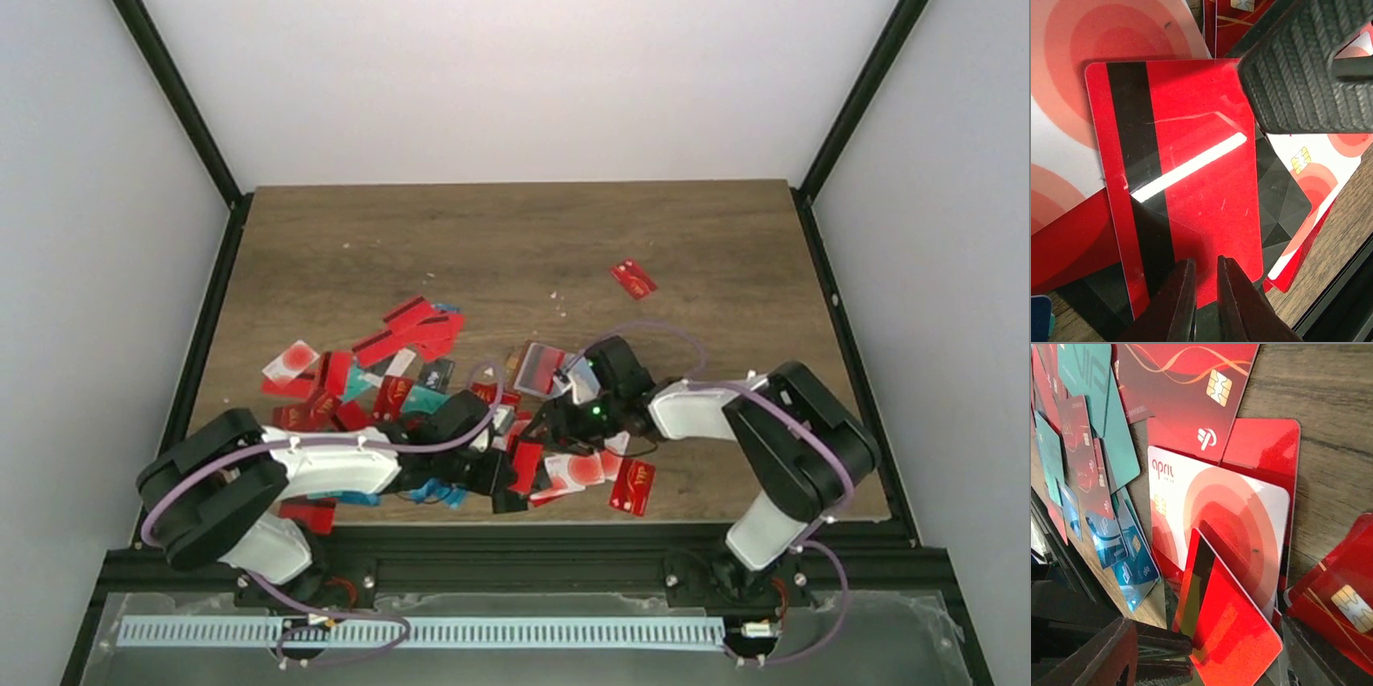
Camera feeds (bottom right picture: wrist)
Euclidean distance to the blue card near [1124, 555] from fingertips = 12.5 cm.
